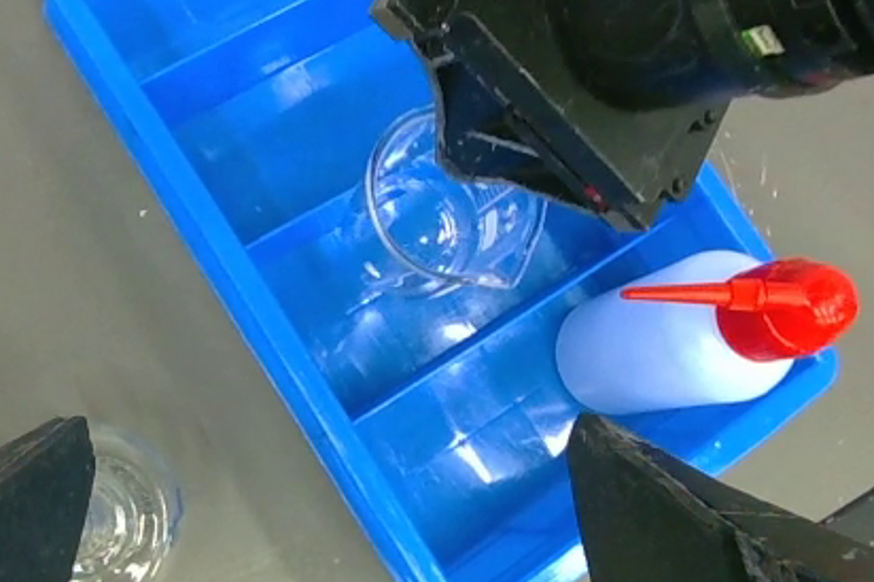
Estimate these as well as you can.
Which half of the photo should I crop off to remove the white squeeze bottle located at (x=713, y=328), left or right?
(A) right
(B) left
A
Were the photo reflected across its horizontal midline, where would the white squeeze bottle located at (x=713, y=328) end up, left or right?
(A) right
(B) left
A
